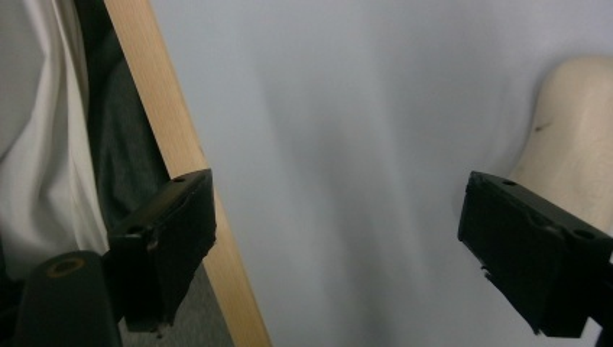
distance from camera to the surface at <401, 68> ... 15.9 centimeters
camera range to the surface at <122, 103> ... 20.5 centimeters
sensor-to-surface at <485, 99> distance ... 15.9 centimeters
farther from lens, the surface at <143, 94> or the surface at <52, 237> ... The surface at <52, 237>
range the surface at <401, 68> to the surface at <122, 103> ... 17.5 centimeters
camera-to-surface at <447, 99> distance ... 16.0 centimeters
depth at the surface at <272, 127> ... 16.8 centimeters
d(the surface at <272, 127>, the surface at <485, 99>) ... 11.0 centimeters
